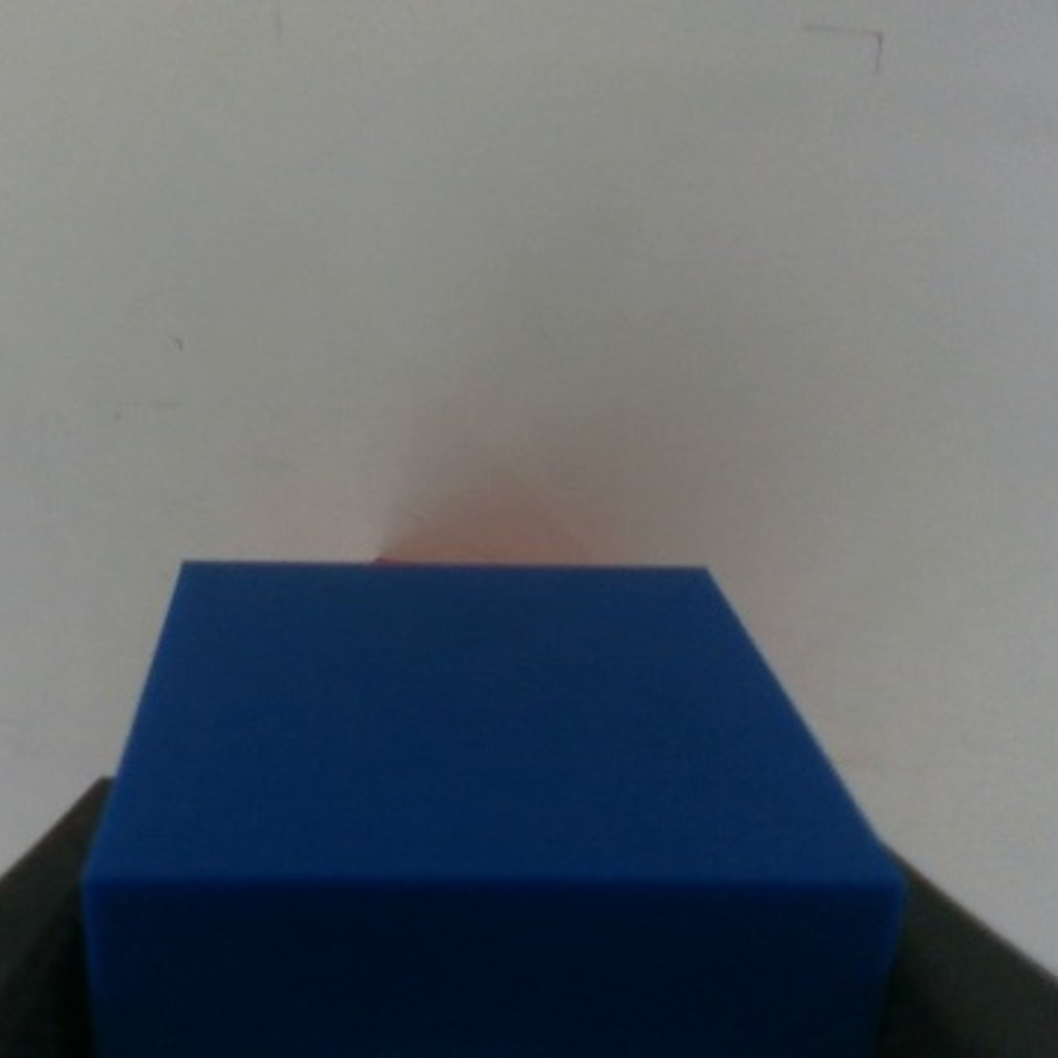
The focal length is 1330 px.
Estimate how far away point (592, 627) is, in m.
0.14
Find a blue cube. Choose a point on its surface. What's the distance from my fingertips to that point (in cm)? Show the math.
Where the fingertips would meet: at (453, 880), depth ~ 11.9 cm
Blue cube: at (486, 836), depth ~ 10.3 cm
Ahead = object depth - fingertip depth = 10.3 - 11.9 = -1.6 cm
Right of the fingertips ~ 0.2 cm
Down from the fingertips ~ -0.7 cm
Distance = sqrt(ahead**2 + right**2 + down**2) = sqrt((-1.6)**2 + 0.2**2 + (-0.7)**2) = 1.8 cm
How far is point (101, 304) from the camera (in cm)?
23.1
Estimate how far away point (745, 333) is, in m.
0.23
